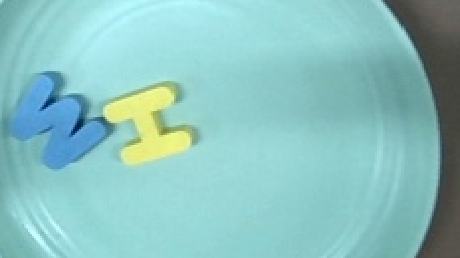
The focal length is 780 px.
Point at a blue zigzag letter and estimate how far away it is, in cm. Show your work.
Location: (41, 113)
Opposite edges: (24, 94), (85, 153)
Size in the image = sqrt((85 - 24)^2 + (153 - 94)^2) = 85 px
Physical size: about 3.7 cm
Distance = focal length * physical size / size in the image = 780 * 3.7 / 85 = 34.0 cm
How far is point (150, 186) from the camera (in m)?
0.345
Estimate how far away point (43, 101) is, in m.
0.340
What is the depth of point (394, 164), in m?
0.316
